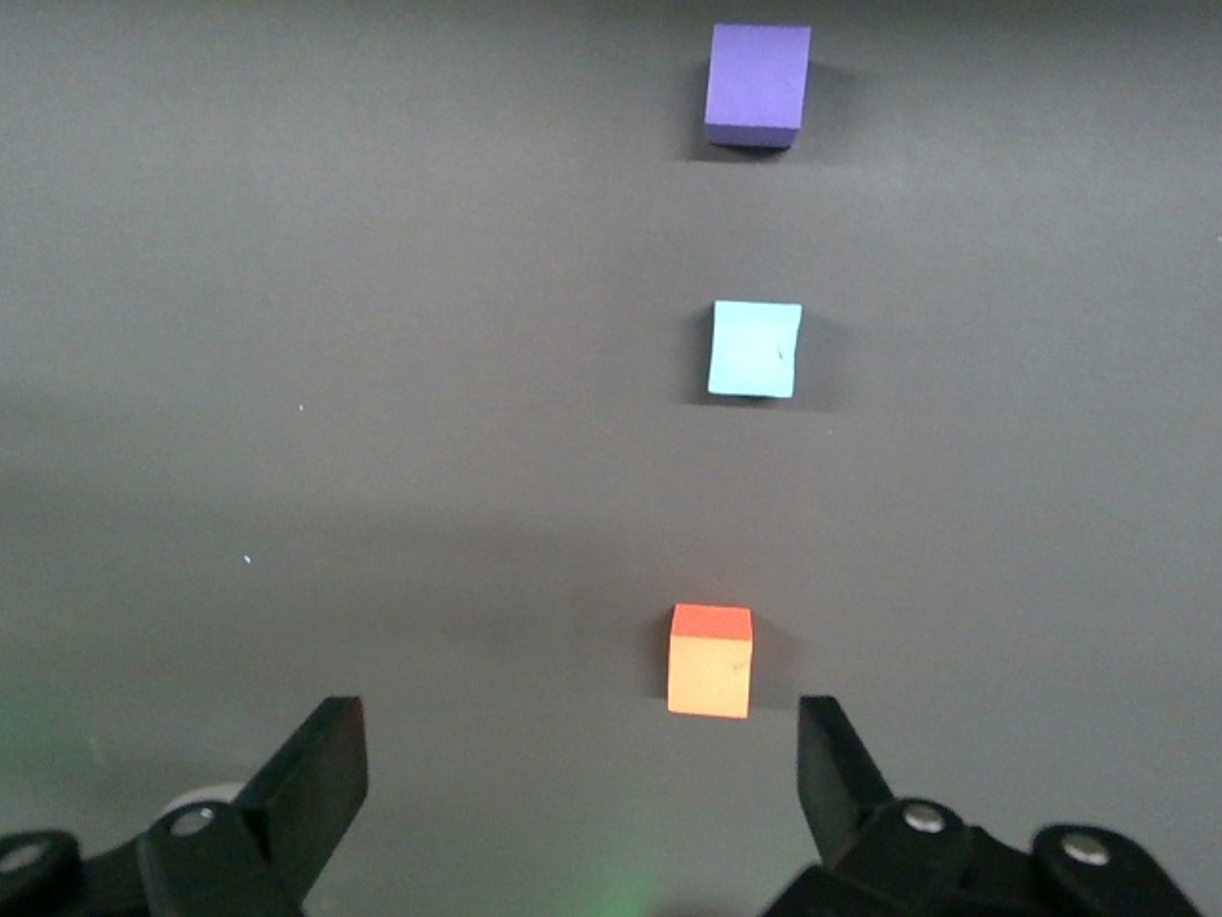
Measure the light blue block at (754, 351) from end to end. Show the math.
True span ≈ 6.1 cm
Edge pixels: (752, 394), (757, 303)
Apparent span = √((757 − 752)² + (394 − 303)²) = 91 px
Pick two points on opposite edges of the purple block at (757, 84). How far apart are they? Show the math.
True span ≈ 6.0 cm
Edge pixels: (708, 80), (803, 89)
Apparent span = √((803 − 708)² + (89 − 80)²) = 95 px
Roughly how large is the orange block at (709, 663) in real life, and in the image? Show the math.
True span ≈ 8.4 cm
Edge pixels: (706, 716), (713, 607)
Apparent span = √((713 − 706)² + (716 − 607)²) = 109 px
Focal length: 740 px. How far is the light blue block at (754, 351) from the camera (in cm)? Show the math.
Depth = focal length × true span / apparent span = 740 × 6.1 / 91 = 49.6 cm
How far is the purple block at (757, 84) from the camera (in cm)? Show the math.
Depth = focal length × true span / apparent span = 740 × 6.0 / 95 = 46.7 cm
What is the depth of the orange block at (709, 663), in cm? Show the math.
Depth = focal length × true span / apparent span = 740 × 8.4 / 109 = 57.0 cm
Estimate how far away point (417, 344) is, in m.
0.594
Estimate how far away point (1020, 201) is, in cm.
51.3
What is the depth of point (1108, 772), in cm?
58.5
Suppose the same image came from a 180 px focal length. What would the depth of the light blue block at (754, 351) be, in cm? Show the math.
Depth = focal length × true span / apparent span = 180 × 6.1 / 91 = 12.1 cm
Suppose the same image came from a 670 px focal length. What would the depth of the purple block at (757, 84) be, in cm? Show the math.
Depth = focal length × true span / apparent span = 670 × 6.0 / 95 = 42.3 cm
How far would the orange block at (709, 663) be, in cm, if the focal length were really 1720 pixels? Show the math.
Depth = focal length × true span / apparent span = 1720 × 8.4 / 109 = 132.6 cm
